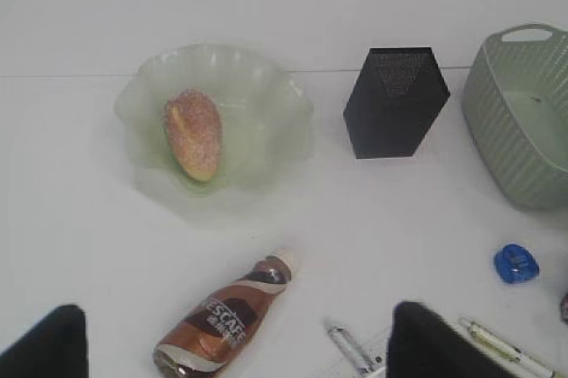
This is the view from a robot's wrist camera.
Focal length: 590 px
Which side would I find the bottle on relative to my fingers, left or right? Left
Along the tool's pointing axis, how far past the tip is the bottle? About 32.4 centimetres
